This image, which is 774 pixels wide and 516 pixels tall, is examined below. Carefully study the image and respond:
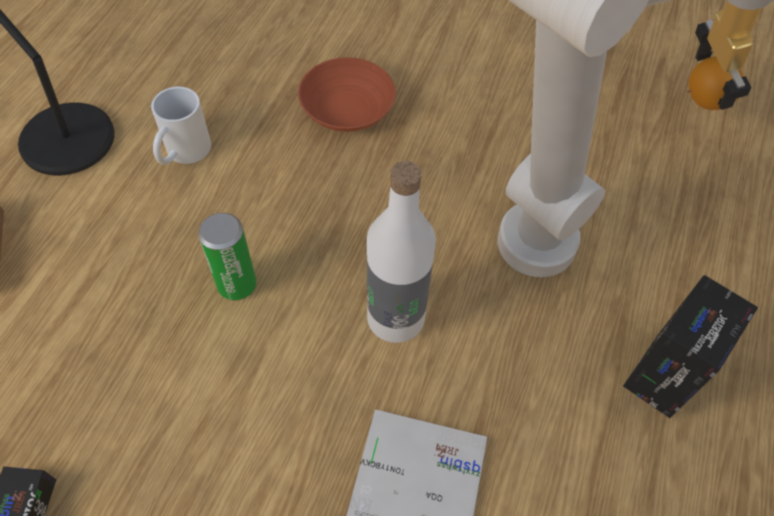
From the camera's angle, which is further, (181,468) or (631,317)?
(631,317)

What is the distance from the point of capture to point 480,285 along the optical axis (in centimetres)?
98.4

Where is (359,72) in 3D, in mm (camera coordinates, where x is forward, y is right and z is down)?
(1161, -45, -296)

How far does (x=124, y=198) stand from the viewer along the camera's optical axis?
3.437 feet

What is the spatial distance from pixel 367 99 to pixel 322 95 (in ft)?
0.232

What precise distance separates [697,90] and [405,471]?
705 millimetres

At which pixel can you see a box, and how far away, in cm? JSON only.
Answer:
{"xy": [691, 347], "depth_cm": 77.5}

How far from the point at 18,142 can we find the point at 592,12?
2.915ft

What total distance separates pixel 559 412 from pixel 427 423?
16.5cm

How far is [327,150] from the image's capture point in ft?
3.622

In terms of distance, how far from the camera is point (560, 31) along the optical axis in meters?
0.576

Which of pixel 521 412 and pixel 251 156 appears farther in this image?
pixel 251 156

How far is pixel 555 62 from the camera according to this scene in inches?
25.02

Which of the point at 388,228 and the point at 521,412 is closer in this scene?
the point at 388,228

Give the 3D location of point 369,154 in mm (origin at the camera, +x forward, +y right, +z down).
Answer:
(1102, -26, -157)

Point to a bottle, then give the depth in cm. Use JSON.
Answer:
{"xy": [400, 260], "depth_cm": 77.2}

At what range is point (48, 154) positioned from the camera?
106.5cm

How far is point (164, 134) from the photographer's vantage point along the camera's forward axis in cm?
101.4

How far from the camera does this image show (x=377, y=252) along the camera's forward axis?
2.558 feet
